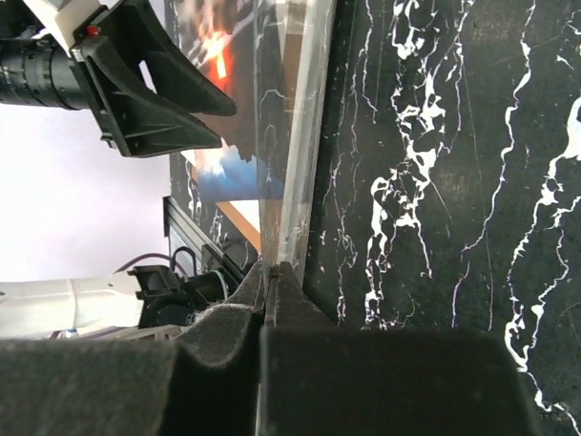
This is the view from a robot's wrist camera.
The camera is separated from the point at 517,92 by twenty-four centimetres.
The camera is separated from the point at 340,24 by thirty-six centimetres.
The camera is separated from the point at 508,9 by twenty-four centimetres.
The camera is separated from the point at 84,328 by fifty-three centimetres.
The camera is separated from the point at 131,238 by eighty-eight centimetres.
The camera is separated from the point at 220,144 by thirty-six centimetres.
